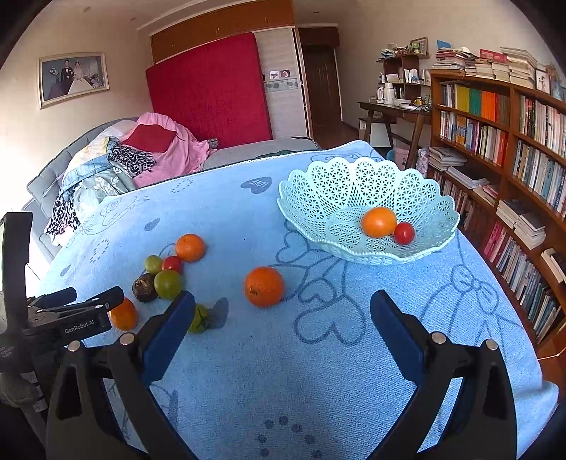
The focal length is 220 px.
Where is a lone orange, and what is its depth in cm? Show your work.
Position in the image: (264, 286)
Endpoints: (264, 266), (264, 308)
Apparent span = 308 - 266 = 42 px
Physical span ≈ 3.8 cm
Distance from the camera = focal length · physical span / apparent span = 220 · 3.8 / 42 = 19.9 cm
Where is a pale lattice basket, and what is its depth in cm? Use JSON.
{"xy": [343, 226], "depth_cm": 26.7}
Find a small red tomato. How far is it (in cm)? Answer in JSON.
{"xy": [404, 233], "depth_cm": 21.6}
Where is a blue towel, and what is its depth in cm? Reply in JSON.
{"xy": [318, 354], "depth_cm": 15.3}
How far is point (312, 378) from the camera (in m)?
0.138
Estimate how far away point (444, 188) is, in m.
1.361
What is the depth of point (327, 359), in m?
0.148
